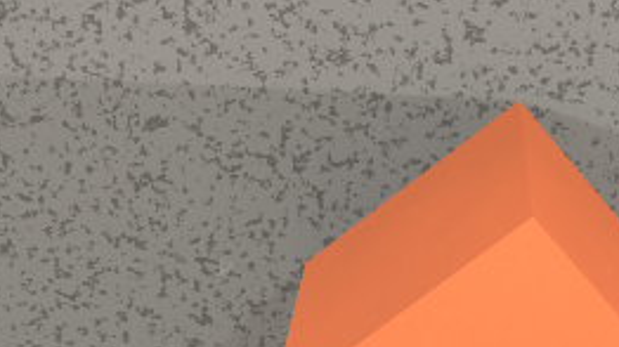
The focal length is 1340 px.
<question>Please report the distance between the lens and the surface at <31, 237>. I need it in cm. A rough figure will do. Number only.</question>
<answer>20</answer>
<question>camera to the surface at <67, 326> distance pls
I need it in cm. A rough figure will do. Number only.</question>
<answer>21</answer>
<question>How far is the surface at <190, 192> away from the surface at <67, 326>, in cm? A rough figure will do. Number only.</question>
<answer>3</answer>
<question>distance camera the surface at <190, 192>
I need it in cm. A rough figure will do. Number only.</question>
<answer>20</answer>
